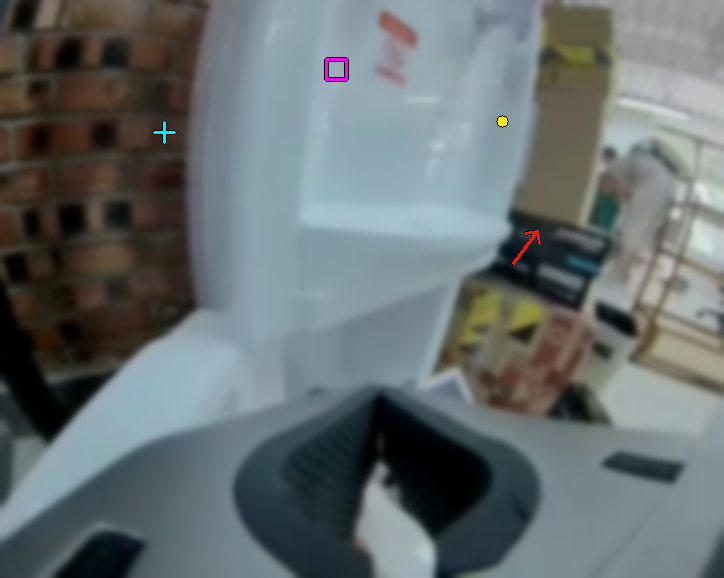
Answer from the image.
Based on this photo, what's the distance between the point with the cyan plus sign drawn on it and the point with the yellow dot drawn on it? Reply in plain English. roughly 438 millimetres
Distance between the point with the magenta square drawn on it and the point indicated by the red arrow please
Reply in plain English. My estimate is 467 millimetres.
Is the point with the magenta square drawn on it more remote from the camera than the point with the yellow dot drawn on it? no
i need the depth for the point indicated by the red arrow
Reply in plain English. Roughly 412 millimetres.
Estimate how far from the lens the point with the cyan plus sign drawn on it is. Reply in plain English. The depth is 268 millimetres.
